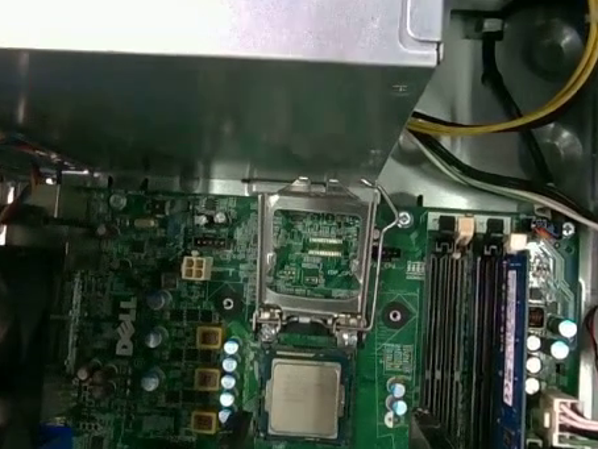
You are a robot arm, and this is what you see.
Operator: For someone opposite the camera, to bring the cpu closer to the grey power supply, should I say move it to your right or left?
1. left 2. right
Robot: 2
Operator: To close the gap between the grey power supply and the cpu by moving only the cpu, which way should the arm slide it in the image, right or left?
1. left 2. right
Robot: 1
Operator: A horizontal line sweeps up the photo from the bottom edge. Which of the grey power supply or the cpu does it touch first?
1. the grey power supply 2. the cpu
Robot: 2
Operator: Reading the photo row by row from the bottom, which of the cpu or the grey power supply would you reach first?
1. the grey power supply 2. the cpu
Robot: 2
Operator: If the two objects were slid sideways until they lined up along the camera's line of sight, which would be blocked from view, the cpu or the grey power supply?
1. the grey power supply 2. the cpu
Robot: 2
